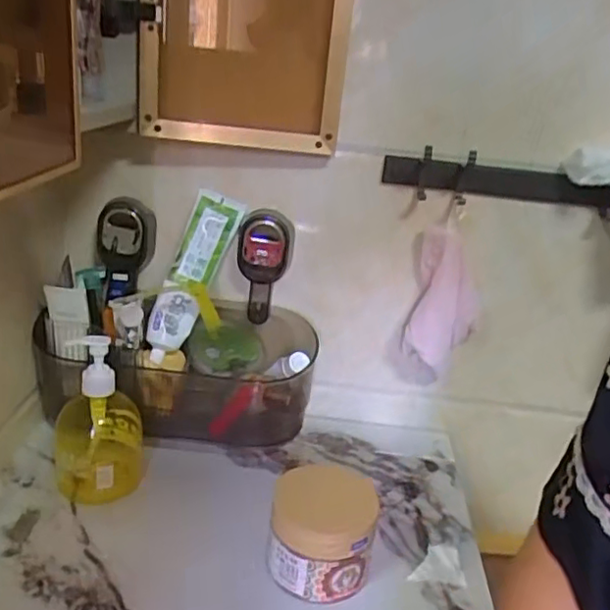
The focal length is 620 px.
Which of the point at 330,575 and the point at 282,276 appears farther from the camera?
the point at 282,276

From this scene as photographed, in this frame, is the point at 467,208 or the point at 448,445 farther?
the point at 448,445

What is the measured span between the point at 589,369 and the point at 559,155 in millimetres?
272

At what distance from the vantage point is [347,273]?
73.9 centimetres

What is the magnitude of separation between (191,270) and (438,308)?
0.283 metres

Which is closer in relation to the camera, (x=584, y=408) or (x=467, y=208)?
(x=467, y=208)

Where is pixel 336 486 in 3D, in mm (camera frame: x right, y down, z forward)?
(28, 157, 539)

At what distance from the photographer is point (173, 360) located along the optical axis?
72.2 centimetres

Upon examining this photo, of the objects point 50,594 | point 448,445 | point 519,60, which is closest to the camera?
point 50,594

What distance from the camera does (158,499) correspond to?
64.9 cm

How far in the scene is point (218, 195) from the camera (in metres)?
0.704

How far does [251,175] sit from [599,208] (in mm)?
385

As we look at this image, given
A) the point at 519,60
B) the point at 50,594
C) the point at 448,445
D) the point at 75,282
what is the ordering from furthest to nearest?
the point at 448,445, the point at 75,282, the point at 519,60, the point at 50,594

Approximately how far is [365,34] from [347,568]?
49.3 centimetres

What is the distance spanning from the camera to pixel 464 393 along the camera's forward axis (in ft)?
2.520

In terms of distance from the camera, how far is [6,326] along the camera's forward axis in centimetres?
64.9

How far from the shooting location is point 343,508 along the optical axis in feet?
1.730

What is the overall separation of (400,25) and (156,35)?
9.70 inches

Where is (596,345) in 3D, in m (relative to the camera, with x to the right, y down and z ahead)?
(0.352, 0.049, 0.751)

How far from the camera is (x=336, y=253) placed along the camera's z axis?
0.728 meters

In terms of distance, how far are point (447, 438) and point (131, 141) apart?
0.519 metres

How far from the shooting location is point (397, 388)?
793mm

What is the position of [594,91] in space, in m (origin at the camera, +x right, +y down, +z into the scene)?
(0.291, -0.214, 0.626)
